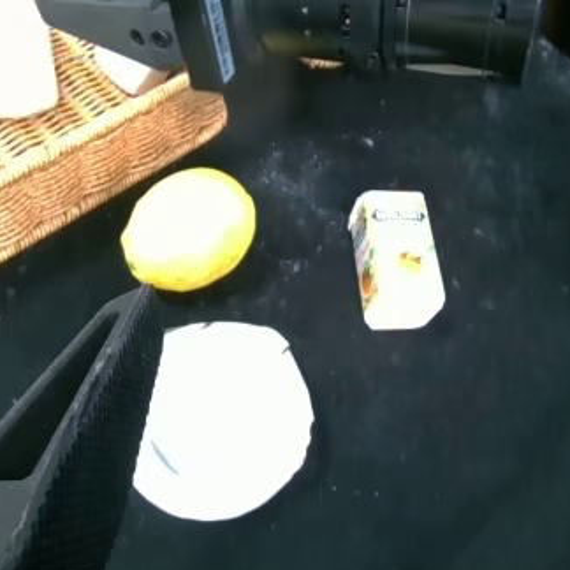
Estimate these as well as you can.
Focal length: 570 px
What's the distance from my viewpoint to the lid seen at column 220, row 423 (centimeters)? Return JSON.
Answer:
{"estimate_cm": 30.1}
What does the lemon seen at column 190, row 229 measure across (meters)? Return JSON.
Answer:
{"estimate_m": 0.080}
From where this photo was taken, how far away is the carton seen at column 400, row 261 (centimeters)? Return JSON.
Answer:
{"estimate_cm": 34.3}
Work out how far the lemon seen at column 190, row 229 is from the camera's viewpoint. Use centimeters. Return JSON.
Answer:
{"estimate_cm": 31.4}
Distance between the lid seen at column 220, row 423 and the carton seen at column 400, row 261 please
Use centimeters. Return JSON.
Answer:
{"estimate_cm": 14.1}
